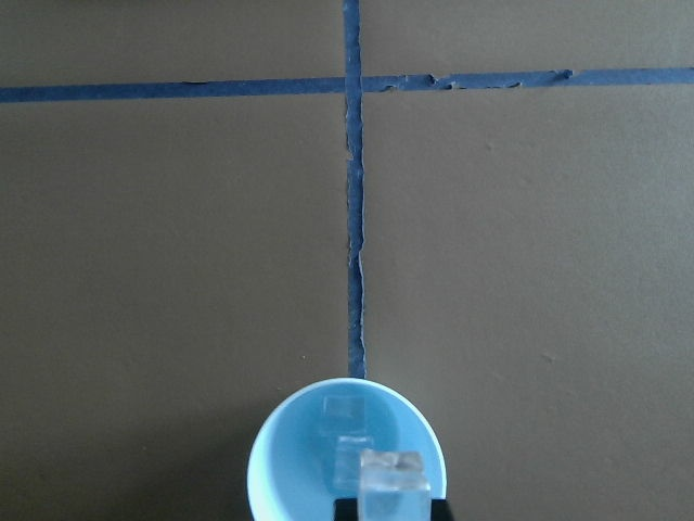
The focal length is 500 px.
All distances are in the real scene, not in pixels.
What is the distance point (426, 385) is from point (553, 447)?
7.6 centimetres

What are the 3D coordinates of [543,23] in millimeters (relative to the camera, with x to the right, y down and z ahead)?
(118, -143, 303)

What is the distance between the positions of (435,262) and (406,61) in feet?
0.403

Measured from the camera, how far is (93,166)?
0.987 feet

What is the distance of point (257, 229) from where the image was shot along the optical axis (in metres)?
0.293

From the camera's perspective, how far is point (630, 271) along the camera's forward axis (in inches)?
11.17

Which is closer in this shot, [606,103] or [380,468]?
[380,468]

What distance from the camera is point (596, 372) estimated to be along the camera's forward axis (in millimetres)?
277

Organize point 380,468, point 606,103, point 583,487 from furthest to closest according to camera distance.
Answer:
point 606,103 → point 583,487 → point 380,468

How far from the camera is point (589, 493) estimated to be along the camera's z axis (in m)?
0.270

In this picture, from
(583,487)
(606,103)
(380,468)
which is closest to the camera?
(380,468)

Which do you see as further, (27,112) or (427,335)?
(27,112)

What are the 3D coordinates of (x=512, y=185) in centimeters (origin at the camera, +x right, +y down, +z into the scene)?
(9.5, -4.3, 29.2)

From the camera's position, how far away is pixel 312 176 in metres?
0.296

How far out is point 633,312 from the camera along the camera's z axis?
281mm

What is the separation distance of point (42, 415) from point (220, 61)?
0.759ft

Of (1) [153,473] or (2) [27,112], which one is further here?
(2) [27,112]

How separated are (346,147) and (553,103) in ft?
0.411

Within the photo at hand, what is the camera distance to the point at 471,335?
0.282 meters

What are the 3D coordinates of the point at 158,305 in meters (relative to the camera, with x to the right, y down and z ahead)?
(-0.109, 0.027, 0.290)

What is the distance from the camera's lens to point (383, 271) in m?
0.288

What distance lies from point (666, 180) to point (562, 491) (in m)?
0.185

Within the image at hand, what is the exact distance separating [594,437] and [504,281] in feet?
0.318
